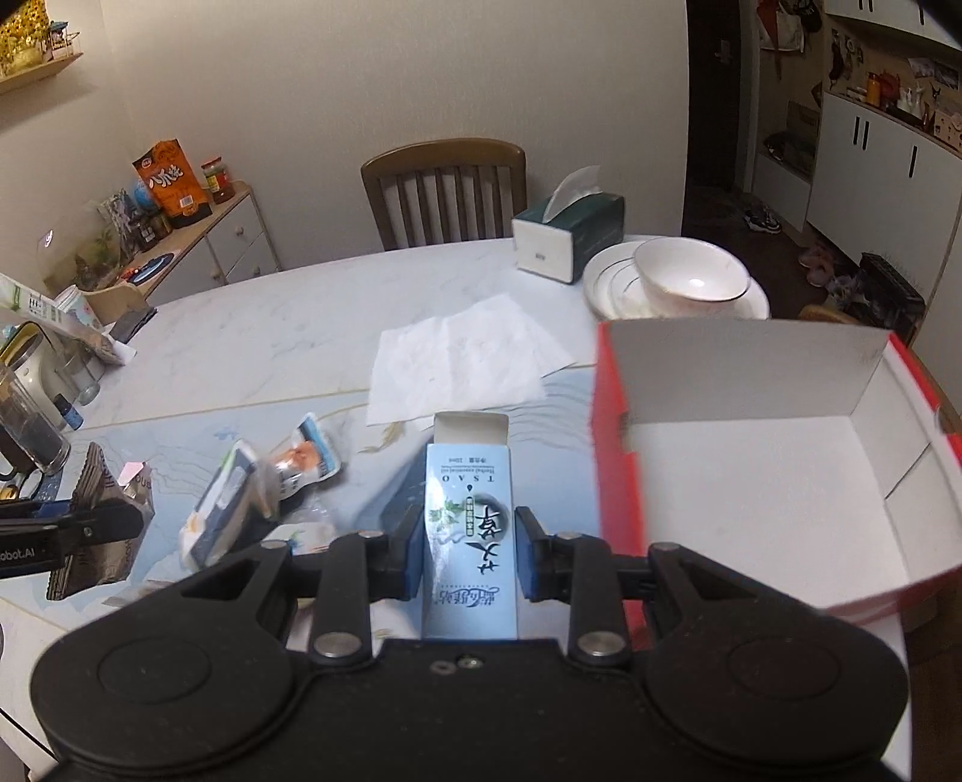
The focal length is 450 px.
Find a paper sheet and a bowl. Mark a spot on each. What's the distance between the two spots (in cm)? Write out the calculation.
Paper sheet: at (482, 357), depth ≈ 45.4 cm
Bowl: at (689, 278), depth ≈ 40.5 cm
Offset in the image plane ≈ 22.6 cm
Depth offset = 45.4 - 40.5 = 4.9 cm
Distance = sqrt(offset in the image plane^2 + depth offset^2) = sqrt(22.6^2 + 4.9^2) = 23.1 cm
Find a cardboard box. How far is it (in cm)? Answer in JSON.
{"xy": [789, 452], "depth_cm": 32.2}
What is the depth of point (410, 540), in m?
0.110
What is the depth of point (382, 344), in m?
0.496
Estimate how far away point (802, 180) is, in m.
1.762
